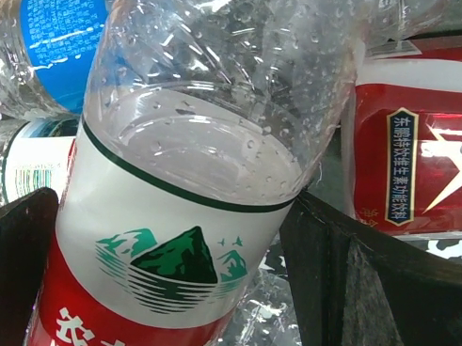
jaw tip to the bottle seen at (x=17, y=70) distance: 7.9 cm
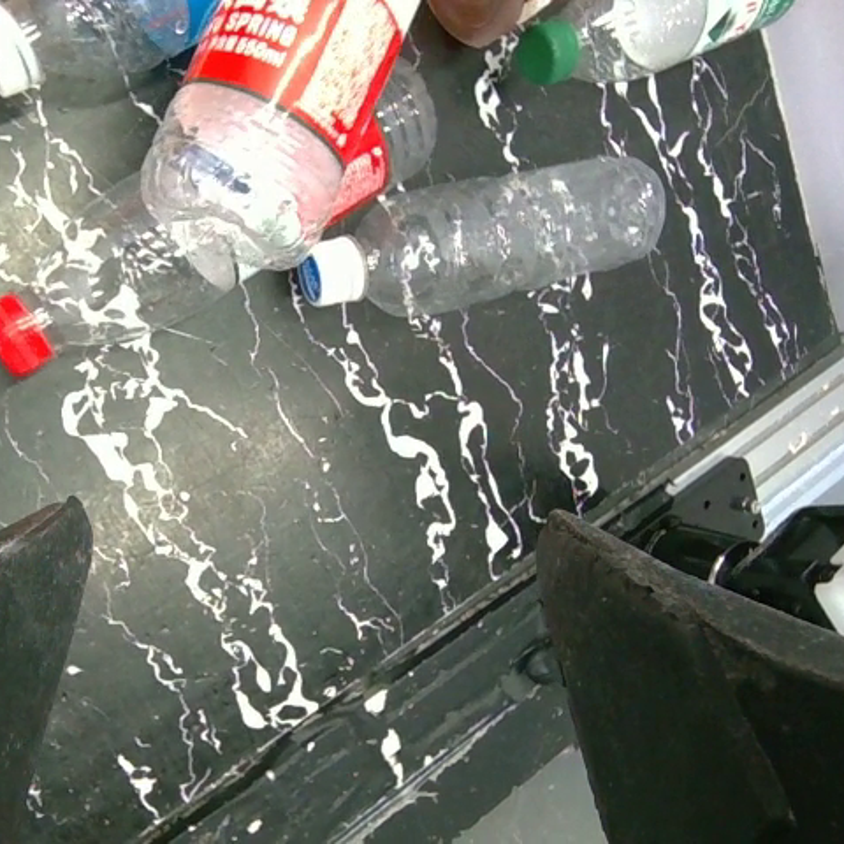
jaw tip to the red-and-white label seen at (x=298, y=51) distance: 18.2 cm
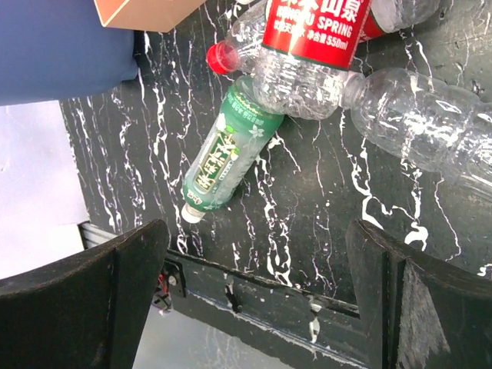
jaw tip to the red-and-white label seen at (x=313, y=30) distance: 12.3 cm
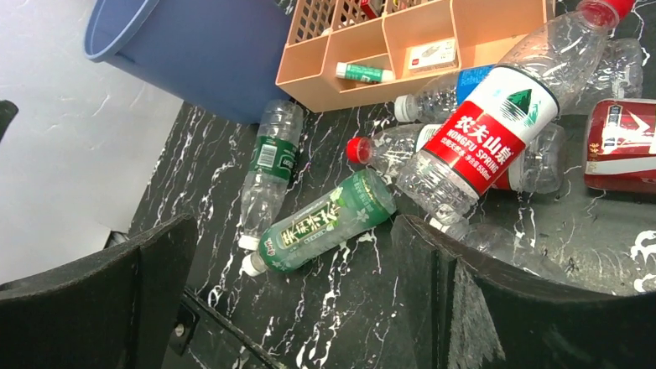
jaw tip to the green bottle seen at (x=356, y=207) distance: 25.5 cm
